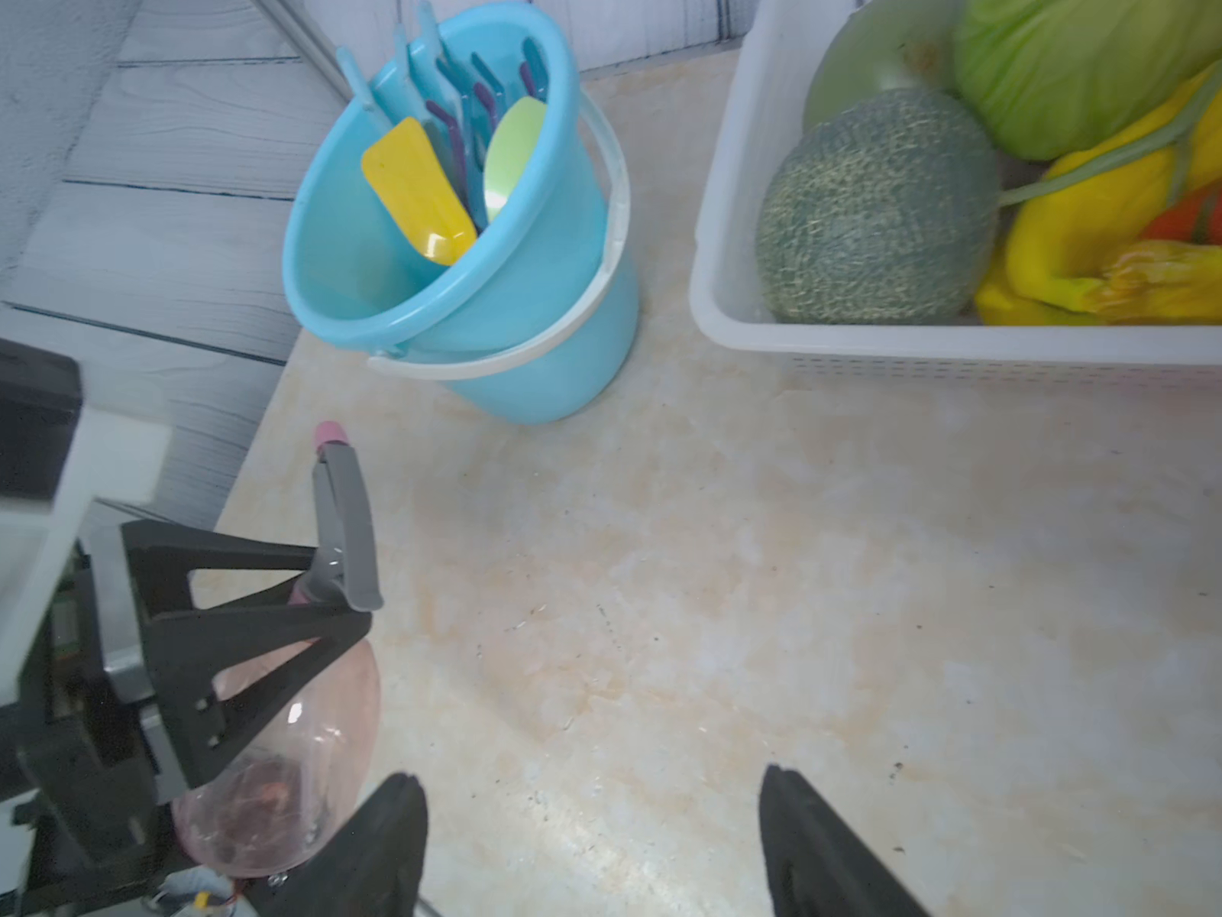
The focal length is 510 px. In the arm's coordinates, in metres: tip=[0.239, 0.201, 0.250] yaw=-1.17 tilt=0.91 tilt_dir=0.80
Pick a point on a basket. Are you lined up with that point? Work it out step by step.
Basket: at (1105, 348)
Spot straight below the gripper: (777, 717)
Offset right in the image ≈ 0.146 m
Offset up in the image ≈ 0.128 m
Image right, in the arm's axes = (cos(yaw), sin(yaw)) = (cos(-1.17), sin(-1.17)) = (0.390, -0.921)
Image up, in the arm's axes = (-sin(yaw), cos(yaw)) = (0.921, 0.390)
Move = offset right · image right + offset up · image up = 0.146 · (0.390, -0.921) + 0.128 · (0.921, 0.390) = (0.175, -0.085) m
Target = tip + move = (0.239, 0.201) + (0.175, -0.085) = (0.414, 0.116) m
Distance to move = √(0.175² + (-0.085)²) = 0.195 m
Lined up (within 0.02 m)? 0.195 ≥ 0.02, so no
